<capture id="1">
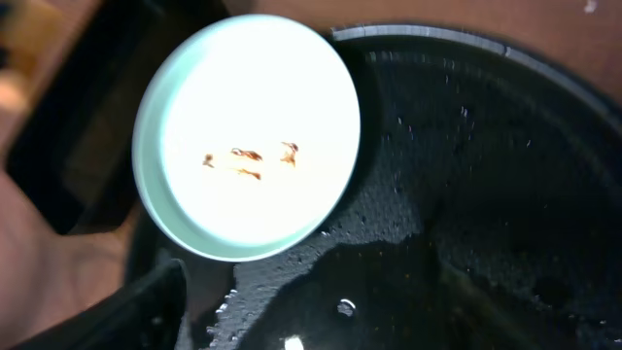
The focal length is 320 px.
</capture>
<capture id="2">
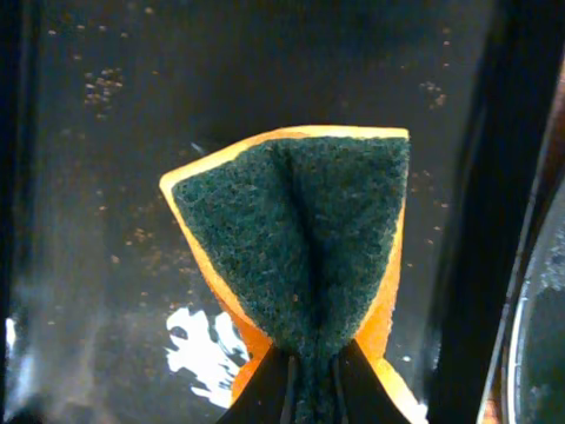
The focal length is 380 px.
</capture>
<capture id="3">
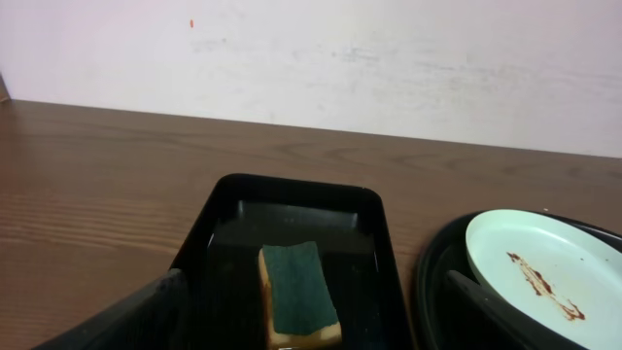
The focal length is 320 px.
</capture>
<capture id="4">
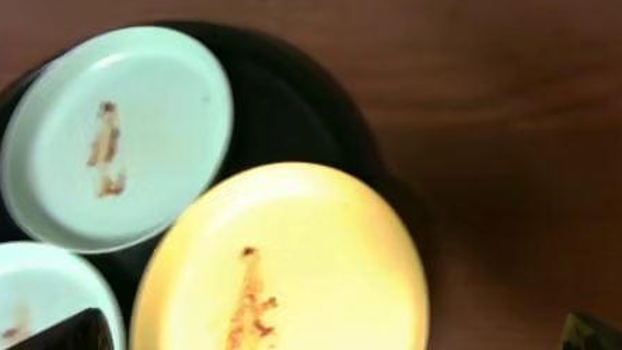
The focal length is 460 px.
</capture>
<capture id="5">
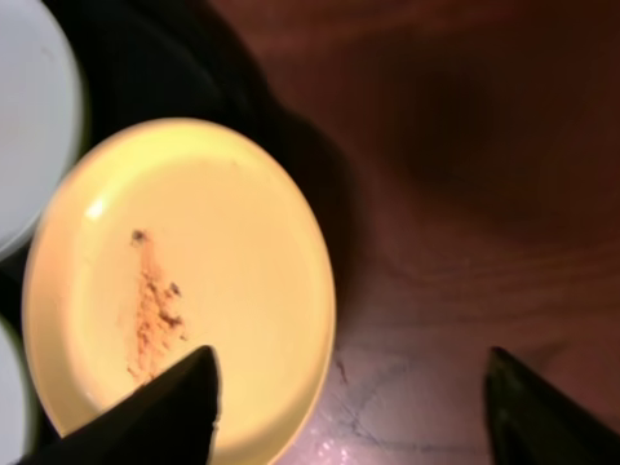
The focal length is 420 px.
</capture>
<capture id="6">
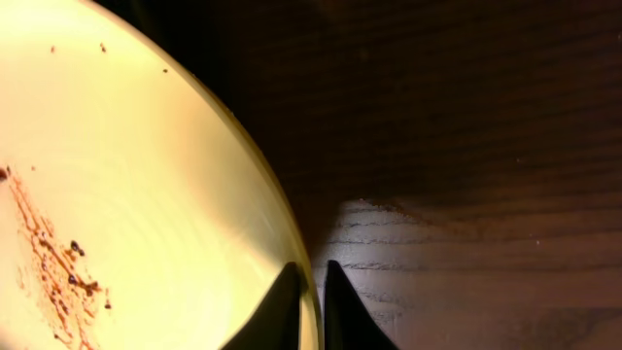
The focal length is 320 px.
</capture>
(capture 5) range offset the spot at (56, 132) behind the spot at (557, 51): 54 mm
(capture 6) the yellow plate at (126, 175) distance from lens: 104 mm
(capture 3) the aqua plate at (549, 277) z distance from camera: 327 mm
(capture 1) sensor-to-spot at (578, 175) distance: 174 mm
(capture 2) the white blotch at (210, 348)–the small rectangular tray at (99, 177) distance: 82 mm
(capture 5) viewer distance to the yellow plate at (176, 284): 236 mm
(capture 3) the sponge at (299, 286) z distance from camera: 257 mm
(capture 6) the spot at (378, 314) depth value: 126 mm
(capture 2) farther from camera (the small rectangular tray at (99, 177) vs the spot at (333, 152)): the small rectangular tray at (99, 177)
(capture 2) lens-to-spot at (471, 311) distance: 146 mm
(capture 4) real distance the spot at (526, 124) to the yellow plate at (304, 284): 185 mm
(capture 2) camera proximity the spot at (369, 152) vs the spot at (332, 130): the spot at (369, 152)
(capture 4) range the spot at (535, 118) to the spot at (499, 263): 106 mm
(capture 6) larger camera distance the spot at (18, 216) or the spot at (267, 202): the spot at (18, 216)
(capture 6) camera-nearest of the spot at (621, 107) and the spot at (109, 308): the spot at (621, 107)
